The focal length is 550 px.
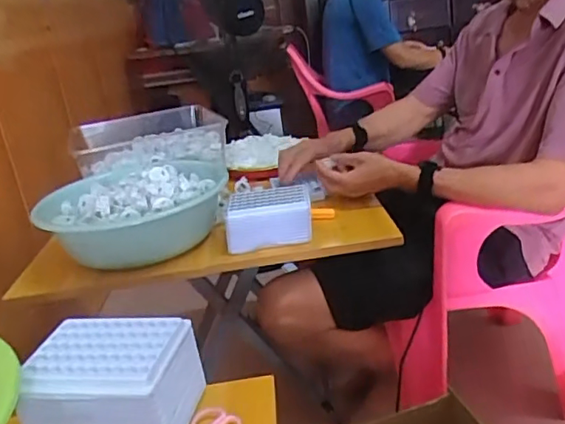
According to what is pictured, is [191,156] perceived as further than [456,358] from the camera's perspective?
No

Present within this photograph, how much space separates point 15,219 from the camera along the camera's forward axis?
1282mm

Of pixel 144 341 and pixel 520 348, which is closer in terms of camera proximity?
pixel 144 341

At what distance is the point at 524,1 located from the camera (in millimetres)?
913

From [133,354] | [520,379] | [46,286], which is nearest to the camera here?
[133,354]

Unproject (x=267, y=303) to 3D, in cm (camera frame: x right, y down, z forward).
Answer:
(-2.3, 14.5, 87.5)

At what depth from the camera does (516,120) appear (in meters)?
0.931

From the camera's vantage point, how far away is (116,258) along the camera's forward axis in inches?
32.09

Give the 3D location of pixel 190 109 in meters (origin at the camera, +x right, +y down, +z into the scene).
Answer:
(-0.207, -0.230, 1.237)

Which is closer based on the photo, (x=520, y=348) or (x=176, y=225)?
(x=176, y=225)

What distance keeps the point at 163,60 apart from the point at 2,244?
1136 millimetres

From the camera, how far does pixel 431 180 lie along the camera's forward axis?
2.985 ft

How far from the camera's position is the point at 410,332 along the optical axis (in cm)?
98.1

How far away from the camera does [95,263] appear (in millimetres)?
815

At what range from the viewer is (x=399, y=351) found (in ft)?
3.252

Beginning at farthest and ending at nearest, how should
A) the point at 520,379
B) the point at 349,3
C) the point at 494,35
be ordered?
the point at 349,3 > the point at 520,379 > the point at 494,35

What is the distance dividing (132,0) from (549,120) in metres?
1.353

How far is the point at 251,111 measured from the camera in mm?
2751

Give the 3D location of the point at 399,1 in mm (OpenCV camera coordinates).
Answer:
(507, -915, 2346)

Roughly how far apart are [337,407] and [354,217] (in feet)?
1.737

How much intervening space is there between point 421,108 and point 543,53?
1.036 feet

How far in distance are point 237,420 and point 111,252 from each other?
15.22 inches

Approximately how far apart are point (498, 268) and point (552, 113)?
279mm
